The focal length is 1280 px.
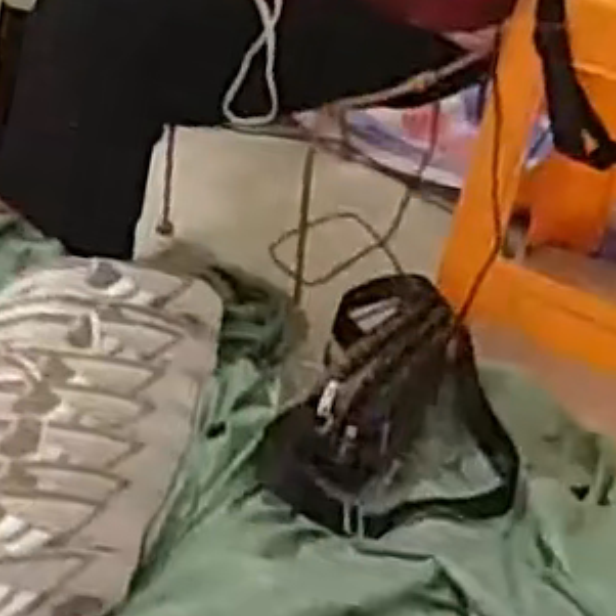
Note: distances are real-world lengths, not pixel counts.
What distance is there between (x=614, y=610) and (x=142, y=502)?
41.1 centimetres

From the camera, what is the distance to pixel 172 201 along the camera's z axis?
5.643 ft

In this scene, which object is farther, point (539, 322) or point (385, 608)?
point (539, 322)

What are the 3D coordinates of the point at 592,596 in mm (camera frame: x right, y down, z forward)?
(242, 244, 1128)

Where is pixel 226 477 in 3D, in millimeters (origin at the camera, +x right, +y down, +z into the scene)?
(-77, 157, 1207)

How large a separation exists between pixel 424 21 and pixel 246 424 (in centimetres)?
42.5

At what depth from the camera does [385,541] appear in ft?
3.96

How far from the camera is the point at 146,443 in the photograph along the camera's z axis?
115.5 cm

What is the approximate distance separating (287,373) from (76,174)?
1.052ft

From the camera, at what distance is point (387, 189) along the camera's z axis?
160.8cm

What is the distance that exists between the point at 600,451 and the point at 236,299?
1.388ft

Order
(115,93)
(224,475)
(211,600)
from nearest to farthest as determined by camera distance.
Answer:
(211,600) → (224,475) → (115,93)

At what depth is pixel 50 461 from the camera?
3.634 ft

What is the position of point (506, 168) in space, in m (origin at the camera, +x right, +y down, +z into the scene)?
(0.206, -0.145, 1.334)

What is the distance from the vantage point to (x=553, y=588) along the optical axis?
3.748 feet

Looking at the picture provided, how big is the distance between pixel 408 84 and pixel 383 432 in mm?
399

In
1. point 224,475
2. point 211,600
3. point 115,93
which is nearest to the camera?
point 211,600

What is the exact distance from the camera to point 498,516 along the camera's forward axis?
1.24 meters

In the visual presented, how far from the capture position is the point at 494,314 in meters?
1.39

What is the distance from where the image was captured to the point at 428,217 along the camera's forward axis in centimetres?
158.3

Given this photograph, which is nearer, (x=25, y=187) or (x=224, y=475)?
(x=224, y=475)

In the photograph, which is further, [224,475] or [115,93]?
[115,93]

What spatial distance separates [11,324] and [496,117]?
0.53 metres
